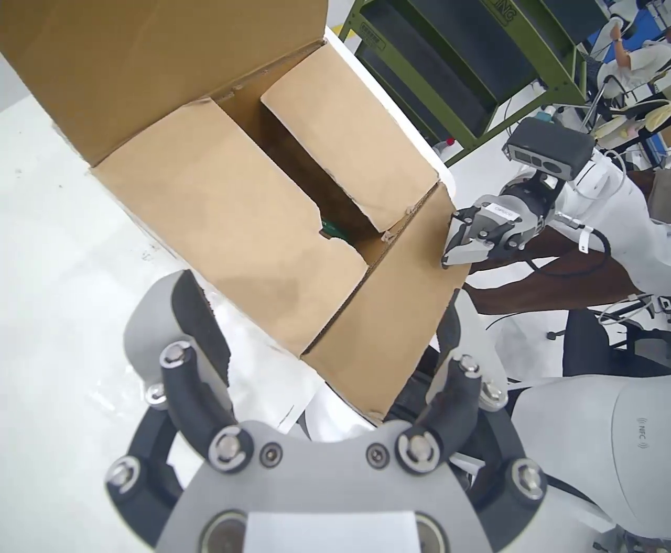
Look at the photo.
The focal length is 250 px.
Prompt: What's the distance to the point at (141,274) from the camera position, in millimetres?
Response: 324 mm from the camera.

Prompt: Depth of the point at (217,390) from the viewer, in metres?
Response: 0.083 m from the camera.

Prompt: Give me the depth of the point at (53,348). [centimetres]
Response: Depth: 27.4 cm.

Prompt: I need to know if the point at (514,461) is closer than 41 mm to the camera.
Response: No.

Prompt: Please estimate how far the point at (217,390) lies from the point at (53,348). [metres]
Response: 0.350 m or so.

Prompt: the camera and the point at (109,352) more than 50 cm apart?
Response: No.

